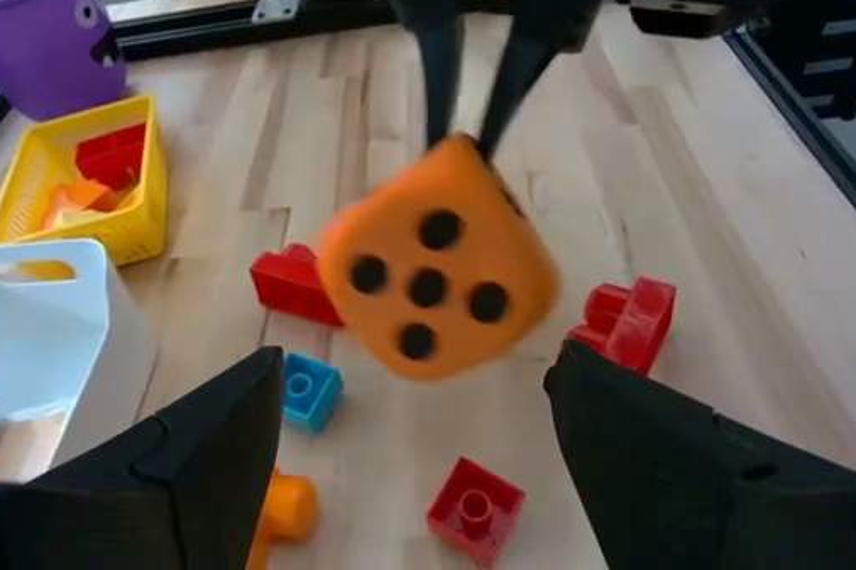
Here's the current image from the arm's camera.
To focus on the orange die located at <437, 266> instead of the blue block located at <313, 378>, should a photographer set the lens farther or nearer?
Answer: nearer
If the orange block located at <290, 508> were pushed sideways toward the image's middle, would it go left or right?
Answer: right
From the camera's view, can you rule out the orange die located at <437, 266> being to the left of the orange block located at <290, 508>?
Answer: yes
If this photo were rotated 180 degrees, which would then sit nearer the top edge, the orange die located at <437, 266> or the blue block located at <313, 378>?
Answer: the blue block
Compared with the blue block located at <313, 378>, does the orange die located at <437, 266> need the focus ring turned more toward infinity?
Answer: no
